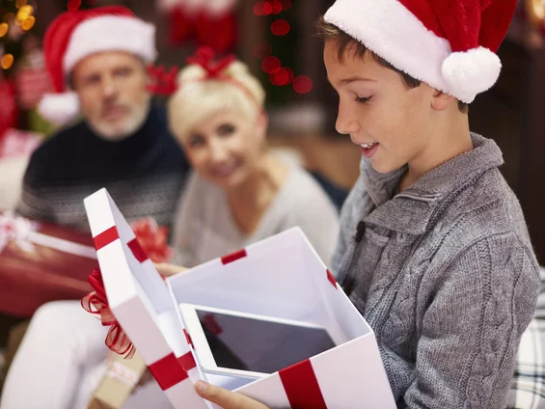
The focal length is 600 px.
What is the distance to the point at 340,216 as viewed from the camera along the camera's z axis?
1.17 meters

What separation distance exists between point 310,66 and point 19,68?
200cm

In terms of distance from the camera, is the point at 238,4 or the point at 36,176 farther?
the point at 238,4

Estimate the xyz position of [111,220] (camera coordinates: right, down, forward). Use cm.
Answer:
(-23, 2, 85)

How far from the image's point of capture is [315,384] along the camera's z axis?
0.75 m

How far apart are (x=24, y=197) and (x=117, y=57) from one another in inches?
20.9

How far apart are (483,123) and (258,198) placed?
2.89 ft

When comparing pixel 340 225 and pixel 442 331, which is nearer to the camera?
pixel 442 331

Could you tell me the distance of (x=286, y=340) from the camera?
95 centimetres

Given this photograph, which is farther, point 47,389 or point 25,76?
point 25,76

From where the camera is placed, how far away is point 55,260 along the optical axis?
142 cm

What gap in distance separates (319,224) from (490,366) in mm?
801

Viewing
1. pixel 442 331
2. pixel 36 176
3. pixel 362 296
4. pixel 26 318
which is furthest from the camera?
pixel 36 176

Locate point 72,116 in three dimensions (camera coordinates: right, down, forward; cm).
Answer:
(-58, -26, 177)

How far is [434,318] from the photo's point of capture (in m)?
0.80

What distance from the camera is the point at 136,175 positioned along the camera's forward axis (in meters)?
1.91

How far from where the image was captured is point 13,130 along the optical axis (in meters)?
2.27

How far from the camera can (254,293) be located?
101cm

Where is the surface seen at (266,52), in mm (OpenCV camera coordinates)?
(-34, -891, 3539)

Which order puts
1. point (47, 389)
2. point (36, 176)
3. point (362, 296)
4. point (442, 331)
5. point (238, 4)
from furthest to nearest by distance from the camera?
point (238, 4) → point (36, 176) → point (47, 389) → point (362, 296) → point (442, 331)

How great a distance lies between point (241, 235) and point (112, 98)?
1.82 ft

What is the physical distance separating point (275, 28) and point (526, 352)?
8.96 ft

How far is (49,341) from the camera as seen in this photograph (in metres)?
1.25
